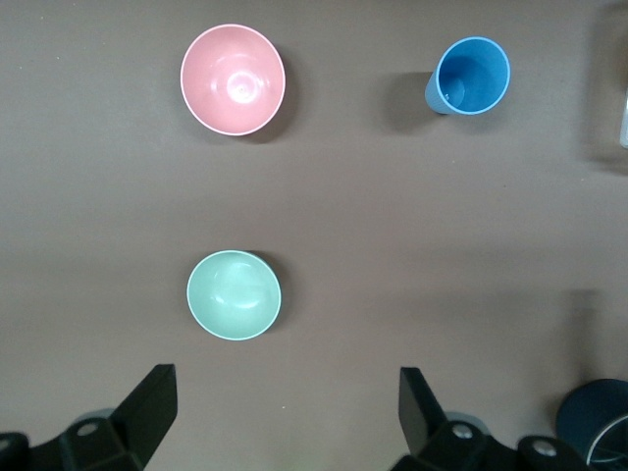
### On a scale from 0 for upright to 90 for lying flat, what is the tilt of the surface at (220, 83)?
65 degrees

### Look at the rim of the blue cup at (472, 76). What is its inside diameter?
7.6cm

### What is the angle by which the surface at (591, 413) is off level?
88 degrees

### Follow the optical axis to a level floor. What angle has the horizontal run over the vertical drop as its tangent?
11 degrees

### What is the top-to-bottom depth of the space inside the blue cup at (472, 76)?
9.9cm

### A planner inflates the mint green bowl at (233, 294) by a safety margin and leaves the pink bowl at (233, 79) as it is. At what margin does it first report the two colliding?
16.5cm

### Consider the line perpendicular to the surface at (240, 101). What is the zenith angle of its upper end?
6 degrees

